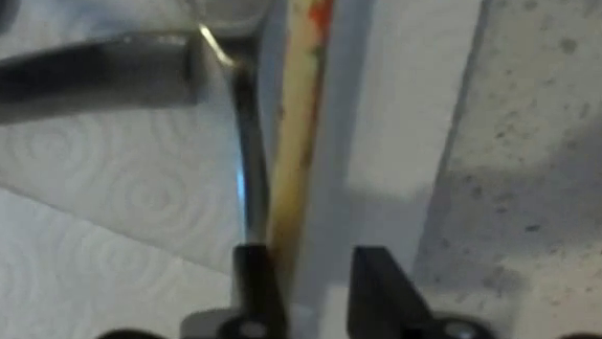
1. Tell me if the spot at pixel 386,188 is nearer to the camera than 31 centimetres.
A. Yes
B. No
A
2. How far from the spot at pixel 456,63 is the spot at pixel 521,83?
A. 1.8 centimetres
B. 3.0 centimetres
A
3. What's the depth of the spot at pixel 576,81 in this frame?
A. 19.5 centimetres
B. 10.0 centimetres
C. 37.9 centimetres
A
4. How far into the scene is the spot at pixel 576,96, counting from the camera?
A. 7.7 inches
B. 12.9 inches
A
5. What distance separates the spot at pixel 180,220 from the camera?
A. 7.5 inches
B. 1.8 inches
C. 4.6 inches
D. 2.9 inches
A
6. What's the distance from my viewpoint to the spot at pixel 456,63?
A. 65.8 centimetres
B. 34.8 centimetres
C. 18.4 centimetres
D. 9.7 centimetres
C
